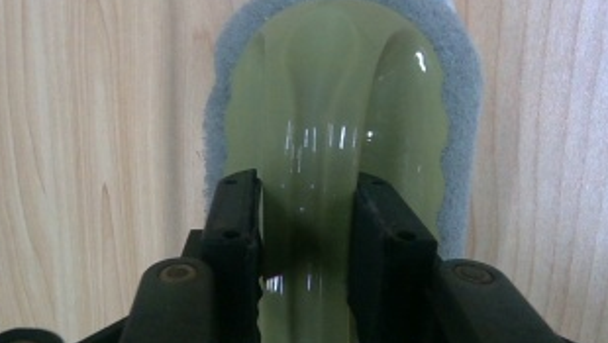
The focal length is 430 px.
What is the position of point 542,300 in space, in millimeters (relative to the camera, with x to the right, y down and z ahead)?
(82, 45, 154)

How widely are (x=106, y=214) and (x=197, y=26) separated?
0.107 metres

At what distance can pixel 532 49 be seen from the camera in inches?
5.71

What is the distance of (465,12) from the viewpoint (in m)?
0.150

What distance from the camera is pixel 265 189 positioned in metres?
0.095

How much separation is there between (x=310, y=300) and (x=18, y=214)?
0.222 meters

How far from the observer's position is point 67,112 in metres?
0.211

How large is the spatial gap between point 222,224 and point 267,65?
3.8 centimetres

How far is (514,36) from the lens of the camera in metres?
0.146

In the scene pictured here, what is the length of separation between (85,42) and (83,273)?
0.124m

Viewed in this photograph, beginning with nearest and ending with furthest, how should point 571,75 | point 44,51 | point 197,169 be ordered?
point 571,75 < point 197,169 < point 44,51

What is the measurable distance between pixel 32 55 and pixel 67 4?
0.120 feet

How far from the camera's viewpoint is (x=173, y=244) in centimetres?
20.1

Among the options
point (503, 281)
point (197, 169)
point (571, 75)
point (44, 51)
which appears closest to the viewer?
point (503, 281)

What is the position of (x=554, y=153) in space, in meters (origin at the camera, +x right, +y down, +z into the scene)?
(0.081, -0.005, 0.147)

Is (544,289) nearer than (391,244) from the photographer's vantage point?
No

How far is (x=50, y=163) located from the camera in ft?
0.726

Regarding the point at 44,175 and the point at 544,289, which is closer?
the point at 544,289

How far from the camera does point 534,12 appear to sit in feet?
0.471

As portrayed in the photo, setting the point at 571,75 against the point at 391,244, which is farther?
the point at 571,75

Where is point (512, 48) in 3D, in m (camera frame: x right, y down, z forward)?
(0.067, -0.040, 0.147)

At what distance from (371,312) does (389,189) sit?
0.094ft

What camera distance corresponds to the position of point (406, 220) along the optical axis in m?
0.084
